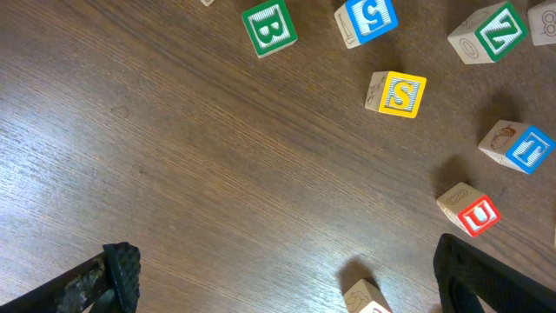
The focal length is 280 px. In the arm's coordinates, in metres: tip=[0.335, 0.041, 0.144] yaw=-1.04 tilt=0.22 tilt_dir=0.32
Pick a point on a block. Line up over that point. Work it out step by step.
Block: pixel (493, 30)
Spot straight below the gripper: (269, 153)
Error right in the image ≈ 0.158 m
Error up in the image ≈ 0.097 m
Image right, in the arm's axes = (cos(yaw), sin(yaw)) = (cos(-1.04), sin(-1.04)) = (0.506, -0.862)
Image up, in the arm's axes = (-sin(yaw), cos(yaw)) = (0.862, 0.506)
Move = error right × image right + error up × image up = 0.158 × (0.506, -0.862) + 0.097 × (0.862, 0.506) = (0.164, -0.087) m
Target = tip + move = (0.335, 0.041) + (0.164, -0.087) = (0.499, -0.046) m
Length of the move = √(0.164² + (-0.087)²) = 0.186 m
Already lined up (within 0.02 m)? 0.186 ≥ 0.02, so no
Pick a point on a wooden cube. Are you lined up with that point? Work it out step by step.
Wooden cube: pixel (467, 207)
Spot straight below the gripper: (269, 153)
Error right in the image ≈ 0.167 m
Error up in the image ≈ -0.040 m
Image right, in the arm's axes = (cos(yaw), sin(yaw)) = (cos(-1.04), sin(-1.04)) = (0.506, -0.862)
Image up, in the arm's axes = (-sin(yaw), cos(yaw)) = (0.862, 0.506)
Move = error right × image right + error up × image up = 0.167 × (0.506, -0.862) + (-0.040) × (0.862, 0.506) = (0.050, -0.164) m
Target = tip + move = (0.335, 0.041) + (0.050, -0.164) = (0.385, -0.123) m
Length of the move = √(0.050² + (-0.164)²) = 0.171 m
Lined up (within 0.02 m)? 0.171 ≥ 0.02, so no
